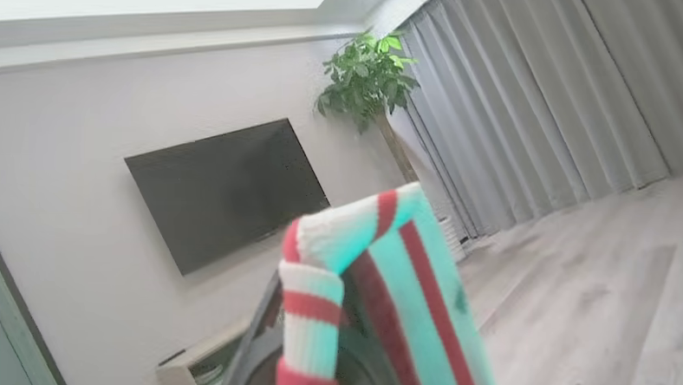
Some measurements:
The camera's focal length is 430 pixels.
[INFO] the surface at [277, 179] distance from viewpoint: 290 centimetres
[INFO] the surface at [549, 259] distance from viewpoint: 255 centimetres
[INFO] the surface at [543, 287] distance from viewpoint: 218 centimetres
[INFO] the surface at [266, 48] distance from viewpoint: 336 centimetres
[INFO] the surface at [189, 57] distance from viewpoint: 290 centimetres
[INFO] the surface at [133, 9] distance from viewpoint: 272 centimetres
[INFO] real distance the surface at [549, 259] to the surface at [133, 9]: 298 centimetres
